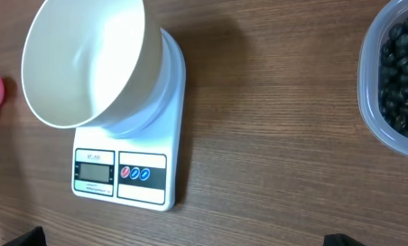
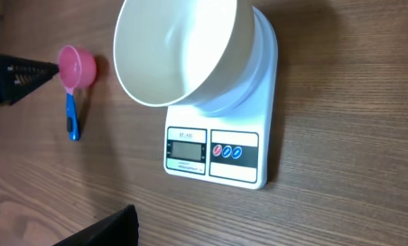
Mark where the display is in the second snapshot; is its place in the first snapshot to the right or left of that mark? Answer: Left
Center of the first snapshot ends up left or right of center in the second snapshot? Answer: Right
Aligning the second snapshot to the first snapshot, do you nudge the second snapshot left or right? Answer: Left
